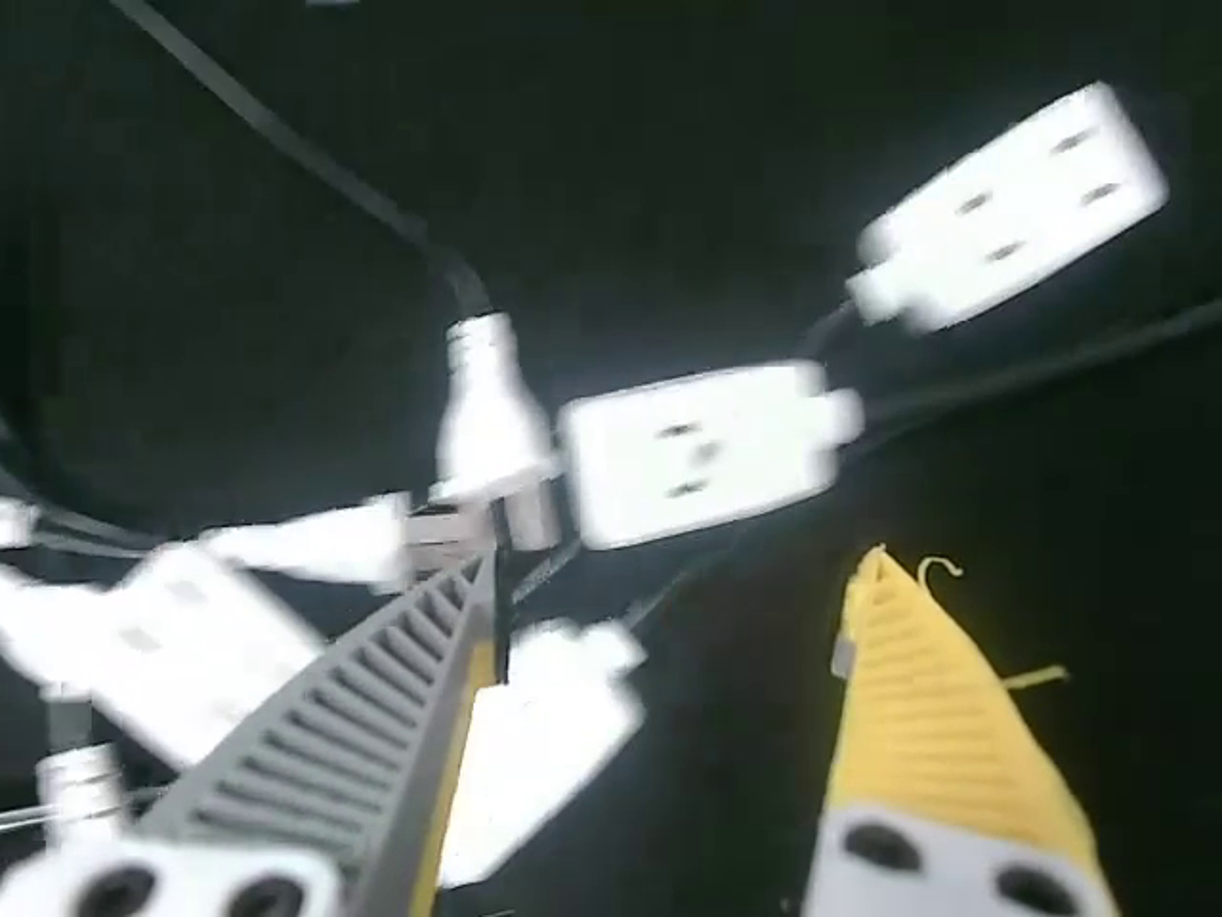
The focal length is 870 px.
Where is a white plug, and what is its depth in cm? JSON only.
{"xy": [1066, 180], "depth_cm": 18.4}
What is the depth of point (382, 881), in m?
0.08
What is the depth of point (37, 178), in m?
0.19
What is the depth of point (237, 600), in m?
0.18
